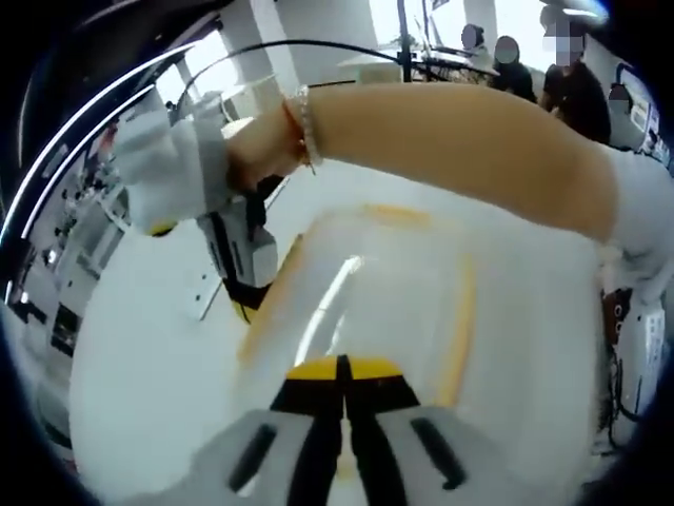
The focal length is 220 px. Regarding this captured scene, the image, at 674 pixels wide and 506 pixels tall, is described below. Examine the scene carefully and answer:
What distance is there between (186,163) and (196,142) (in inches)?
0.49

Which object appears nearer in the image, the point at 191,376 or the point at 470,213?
the point at 191,376

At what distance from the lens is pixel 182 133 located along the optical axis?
0.278 ft

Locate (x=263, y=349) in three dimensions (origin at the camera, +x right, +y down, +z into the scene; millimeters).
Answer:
(-85, 104, 215)

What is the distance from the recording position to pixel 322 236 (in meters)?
0.291

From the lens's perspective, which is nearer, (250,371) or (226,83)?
(250,371)

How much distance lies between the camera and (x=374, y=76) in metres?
1.636

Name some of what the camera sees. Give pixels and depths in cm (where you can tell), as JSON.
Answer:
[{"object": "storage box", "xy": [369, 306], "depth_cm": 22.4}, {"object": "white desk", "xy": [147, 358]}]

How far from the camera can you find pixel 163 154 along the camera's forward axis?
0.081 meters

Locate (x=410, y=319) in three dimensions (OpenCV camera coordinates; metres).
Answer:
(0.068, 0.066, 0.207)

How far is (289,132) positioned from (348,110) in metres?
0.043

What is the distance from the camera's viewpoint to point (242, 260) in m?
0.144

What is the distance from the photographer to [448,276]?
0.224m

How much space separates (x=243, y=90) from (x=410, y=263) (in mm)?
3185

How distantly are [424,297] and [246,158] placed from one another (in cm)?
20.3

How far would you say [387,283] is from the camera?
0.774 feet

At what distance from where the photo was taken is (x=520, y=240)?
0.225 m

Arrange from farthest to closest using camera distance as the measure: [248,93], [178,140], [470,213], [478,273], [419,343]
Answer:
[248,93]
[470,213]
[478,273]
[419,343]
[178,140]
